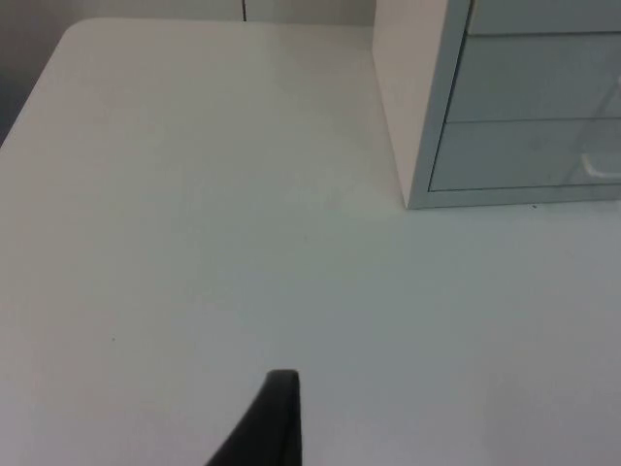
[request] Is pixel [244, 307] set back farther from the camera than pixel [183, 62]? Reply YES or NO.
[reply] NO
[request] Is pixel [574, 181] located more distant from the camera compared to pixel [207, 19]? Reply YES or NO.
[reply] NO
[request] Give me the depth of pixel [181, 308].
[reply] 466 mm
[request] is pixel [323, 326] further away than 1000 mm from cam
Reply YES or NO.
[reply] NO
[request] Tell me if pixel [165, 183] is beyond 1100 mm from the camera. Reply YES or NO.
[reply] NO
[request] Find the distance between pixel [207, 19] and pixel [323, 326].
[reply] 469 mm
